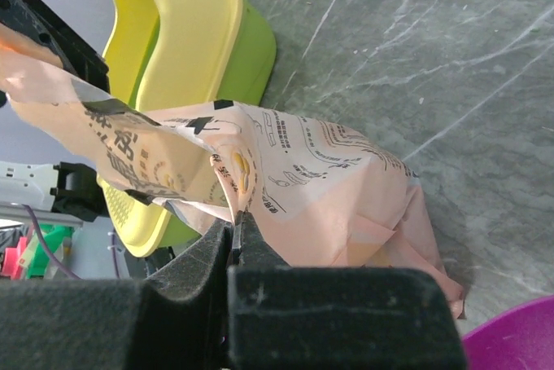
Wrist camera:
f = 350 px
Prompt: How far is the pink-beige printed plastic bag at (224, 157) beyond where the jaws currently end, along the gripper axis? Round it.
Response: 2 centimeters.

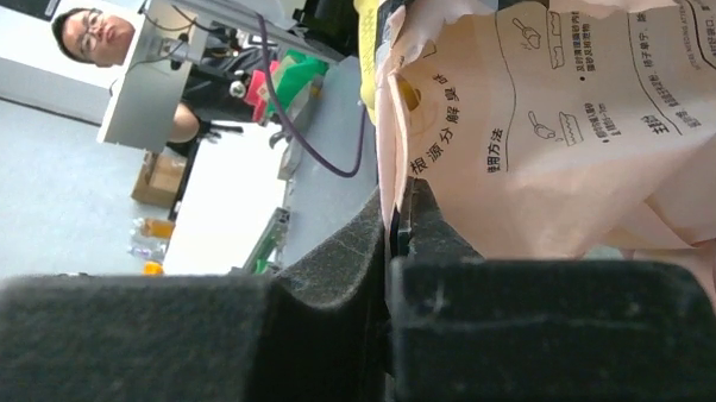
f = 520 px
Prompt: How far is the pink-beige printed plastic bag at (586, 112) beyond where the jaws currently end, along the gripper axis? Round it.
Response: 4 centimeters.

